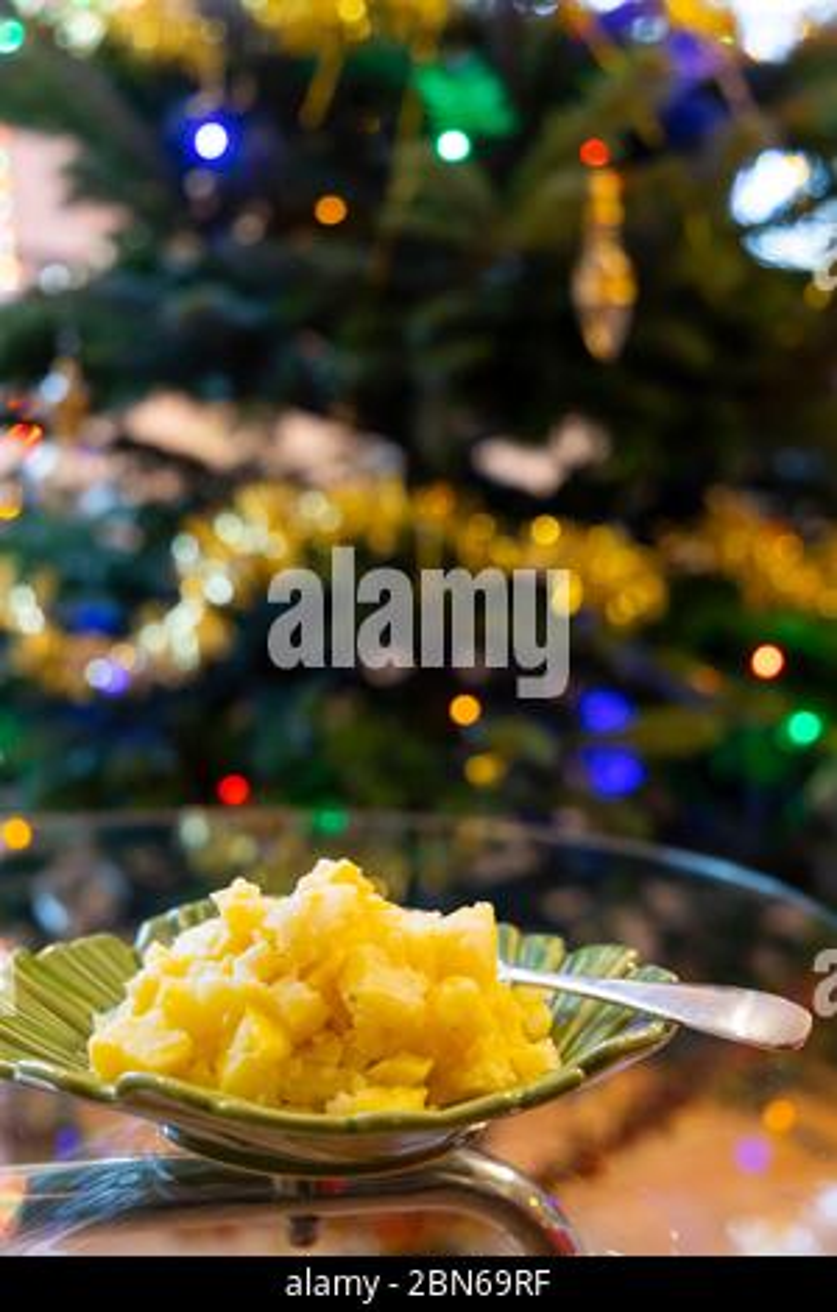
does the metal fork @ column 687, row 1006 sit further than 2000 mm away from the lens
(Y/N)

N

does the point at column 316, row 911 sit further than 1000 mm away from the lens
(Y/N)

N

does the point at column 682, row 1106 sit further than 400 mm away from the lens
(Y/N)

Y

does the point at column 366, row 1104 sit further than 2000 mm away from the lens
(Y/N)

N

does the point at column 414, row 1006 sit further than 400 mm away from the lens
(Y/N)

Y

